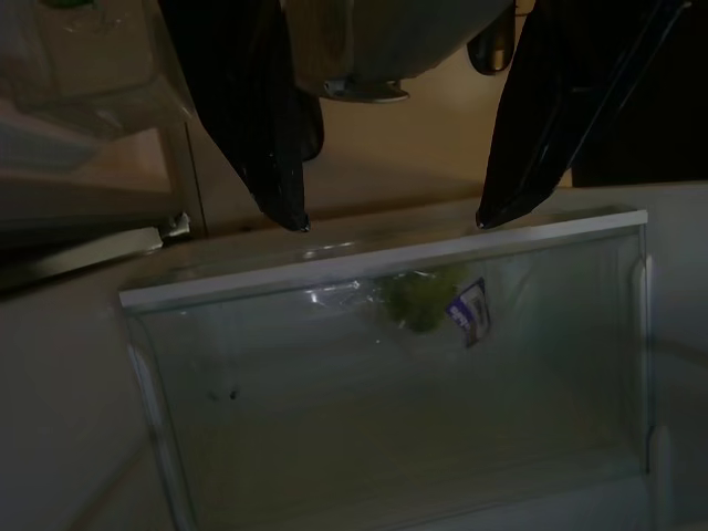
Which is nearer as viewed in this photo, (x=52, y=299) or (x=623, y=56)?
(x=623, y=56)

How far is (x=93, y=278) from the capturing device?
0.297 meters

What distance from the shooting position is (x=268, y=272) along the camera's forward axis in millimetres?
333

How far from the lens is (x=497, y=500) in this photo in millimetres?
423

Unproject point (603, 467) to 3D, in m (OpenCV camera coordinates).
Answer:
(0.253, 0.197, 0.436)

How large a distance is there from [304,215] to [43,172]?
0.213m

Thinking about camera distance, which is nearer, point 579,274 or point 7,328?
point 7,328

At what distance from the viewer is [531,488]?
16.90 inches

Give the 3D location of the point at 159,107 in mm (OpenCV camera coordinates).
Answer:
(-102, -86, 226)

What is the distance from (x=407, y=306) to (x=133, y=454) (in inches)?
13.29

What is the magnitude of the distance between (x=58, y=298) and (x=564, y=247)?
1.251 feet

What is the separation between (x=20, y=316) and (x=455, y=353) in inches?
17.06

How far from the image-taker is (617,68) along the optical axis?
0.065 meters

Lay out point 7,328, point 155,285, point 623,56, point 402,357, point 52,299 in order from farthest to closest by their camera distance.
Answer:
point 402,357, point 155,285, point 52,299, point 7,328, point 623,56

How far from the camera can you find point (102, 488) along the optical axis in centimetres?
25.0

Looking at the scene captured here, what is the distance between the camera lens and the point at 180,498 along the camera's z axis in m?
0.362

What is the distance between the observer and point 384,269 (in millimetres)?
352

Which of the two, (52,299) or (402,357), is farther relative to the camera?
(402,357)

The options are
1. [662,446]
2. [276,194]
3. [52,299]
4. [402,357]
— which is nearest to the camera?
[276,194]

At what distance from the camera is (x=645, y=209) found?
37.6 centimetres

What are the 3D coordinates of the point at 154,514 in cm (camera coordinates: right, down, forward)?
(-14.7, 17.8, 31.6)

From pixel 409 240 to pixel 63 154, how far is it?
245mm

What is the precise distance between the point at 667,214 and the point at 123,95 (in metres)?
0.402
